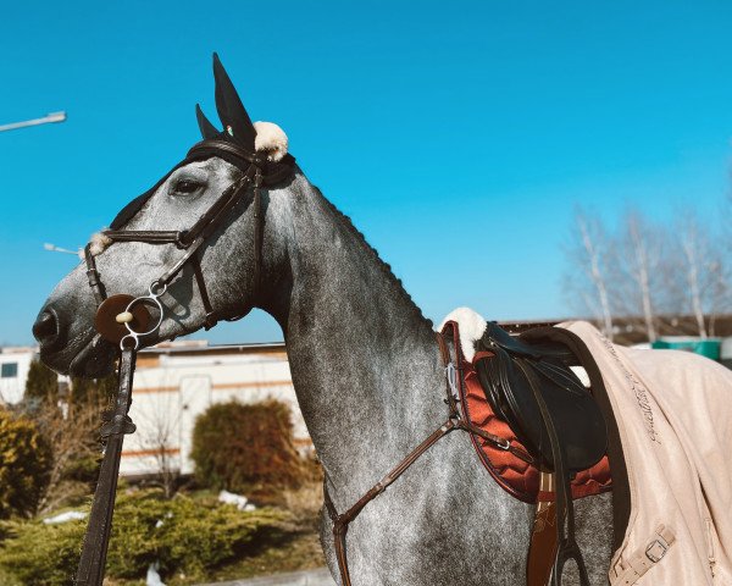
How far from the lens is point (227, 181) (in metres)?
2.06

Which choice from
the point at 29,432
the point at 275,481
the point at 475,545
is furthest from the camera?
the point at 275,481

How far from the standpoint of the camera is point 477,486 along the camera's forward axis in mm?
2004

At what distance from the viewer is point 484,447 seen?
6.79ft

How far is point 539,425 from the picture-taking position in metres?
2.12

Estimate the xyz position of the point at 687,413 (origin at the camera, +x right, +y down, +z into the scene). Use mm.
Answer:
(1369, 512, 2549)

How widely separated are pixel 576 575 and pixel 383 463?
32.4 inches

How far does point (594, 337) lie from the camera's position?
263 centimetres

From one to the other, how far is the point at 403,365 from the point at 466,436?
1.10 ft

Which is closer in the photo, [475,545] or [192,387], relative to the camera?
[475,545]

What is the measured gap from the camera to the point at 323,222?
2166 millimetres

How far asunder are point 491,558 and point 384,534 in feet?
1.16

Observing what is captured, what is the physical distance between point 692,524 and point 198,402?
31.7 ft

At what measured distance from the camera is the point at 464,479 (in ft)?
6.57

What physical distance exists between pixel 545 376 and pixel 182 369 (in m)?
9.68

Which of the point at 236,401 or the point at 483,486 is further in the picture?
the point at 236,401

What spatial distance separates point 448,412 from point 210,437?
8449 millimetres

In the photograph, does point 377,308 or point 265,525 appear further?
point 265,525

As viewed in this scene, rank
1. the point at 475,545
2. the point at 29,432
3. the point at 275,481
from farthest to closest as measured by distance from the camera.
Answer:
the point at 275,481
the point at 29,432
the point at 475,545

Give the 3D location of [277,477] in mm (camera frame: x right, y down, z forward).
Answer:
(-1398, 2921, 9461)

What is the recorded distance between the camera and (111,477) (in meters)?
1.88

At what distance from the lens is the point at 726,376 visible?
2.70 metres

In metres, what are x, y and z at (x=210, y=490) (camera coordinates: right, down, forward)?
(-2.55, 3.23, 9.81)
